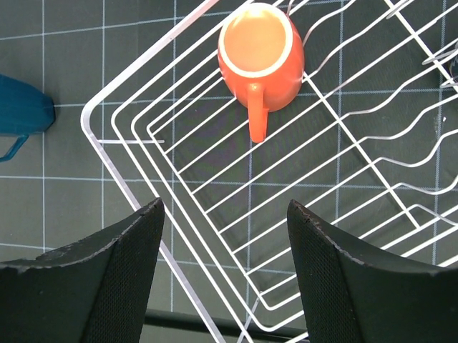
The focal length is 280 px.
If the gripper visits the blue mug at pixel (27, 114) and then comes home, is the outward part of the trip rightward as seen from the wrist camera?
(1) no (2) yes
1
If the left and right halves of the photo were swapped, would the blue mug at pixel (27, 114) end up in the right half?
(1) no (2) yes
2
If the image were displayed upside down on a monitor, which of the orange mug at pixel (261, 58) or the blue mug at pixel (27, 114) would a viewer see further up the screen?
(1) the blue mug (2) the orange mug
1
